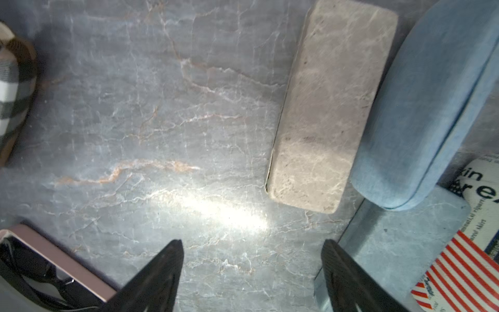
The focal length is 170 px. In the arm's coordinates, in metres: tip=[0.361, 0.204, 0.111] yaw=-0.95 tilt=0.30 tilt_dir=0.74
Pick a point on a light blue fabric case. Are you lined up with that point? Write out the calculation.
Light blue fabric case: pixel (437, 86)
Spot straight below the gripper: (254, 184)
Offset right in the picture ≈ 0.132 m
Offset up in the picture ≈ 0.089 m
Picture right, in the arm's axes = (cos(yaw), sin(yaw)) = (cos(-0.95), sin(-0.95)) = (0.582, -0.813)
Picture up, in the arm's axes = (-sin(yaw), cos(yaw)) = (0.813, 0.582)
Move = offset right · picture right + offset up · picture up = 0.132 · (0.582, -0.813) + 0.089 · (0.813, 0.582) = (0.149, -0.056) m
New position = tip + move = (0.361, 0.204) + (0.149, -0.056) = (0.510, 0.148) m
Distance to move = √(0.149² + (-0.056)²) = 0.159 m
Lined up (within 0.02 m)? 0.159 ≥ 0.02, so no
